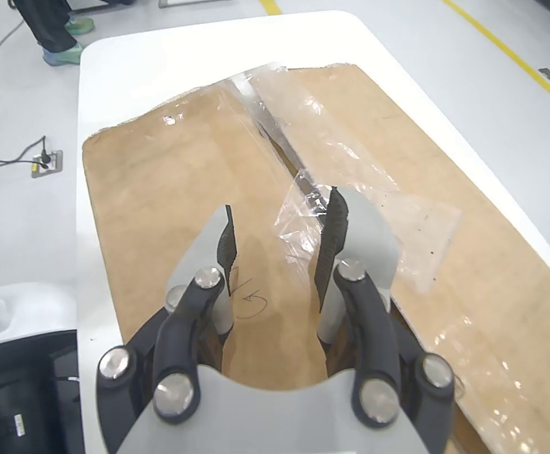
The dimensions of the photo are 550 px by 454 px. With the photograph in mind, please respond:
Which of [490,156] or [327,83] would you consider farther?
[490,156]

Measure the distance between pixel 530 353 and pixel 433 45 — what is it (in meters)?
2.094

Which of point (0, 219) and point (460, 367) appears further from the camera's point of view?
point (0, 219)

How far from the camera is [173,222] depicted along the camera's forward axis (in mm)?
161

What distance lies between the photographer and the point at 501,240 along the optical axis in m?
0.169

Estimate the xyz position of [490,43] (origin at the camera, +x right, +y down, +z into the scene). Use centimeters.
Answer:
(148.8, -126.6, 167.1)

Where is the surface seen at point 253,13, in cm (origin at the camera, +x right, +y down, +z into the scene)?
(-14.5, -135.1, 161.9)

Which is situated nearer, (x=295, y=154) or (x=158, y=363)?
(x=158, y=363)

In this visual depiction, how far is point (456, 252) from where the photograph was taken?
6.43 inches

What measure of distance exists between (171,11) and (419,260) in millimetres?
2102

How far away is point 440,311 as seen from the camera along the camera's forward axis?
14.6 cm

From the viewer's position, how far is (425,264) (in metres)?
0.158

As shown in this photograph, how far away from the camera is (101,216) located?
0.542 ft

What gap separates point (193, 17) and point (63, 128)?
1.034m

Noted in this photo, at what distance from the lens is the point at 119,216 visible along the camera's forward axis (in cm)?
16.4

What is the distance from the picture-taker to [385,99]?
0.221 m

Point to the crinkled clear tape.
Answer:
(326, 149)

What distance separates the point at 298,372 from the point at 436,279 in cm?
9.3
